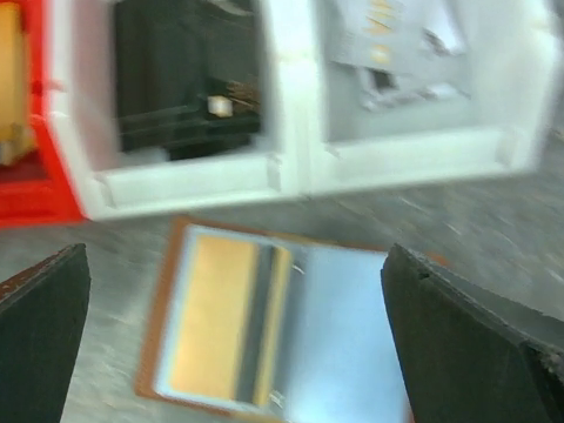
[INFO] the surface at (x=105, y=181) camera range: 10.2 inches
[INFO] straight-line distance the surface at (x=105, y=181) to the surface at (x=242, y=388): 5.2 inches
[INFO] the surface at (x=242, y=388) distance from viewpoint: 10.7 inches
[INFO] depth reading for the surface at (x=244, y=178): 10.5 inches
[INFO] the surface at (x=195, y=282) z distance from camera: 11.1 inches
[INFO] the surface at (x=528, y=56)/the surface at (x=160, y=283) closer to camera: the surface at (x=528, y=56)
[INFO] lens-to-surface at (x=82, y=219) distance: 10.7 inches
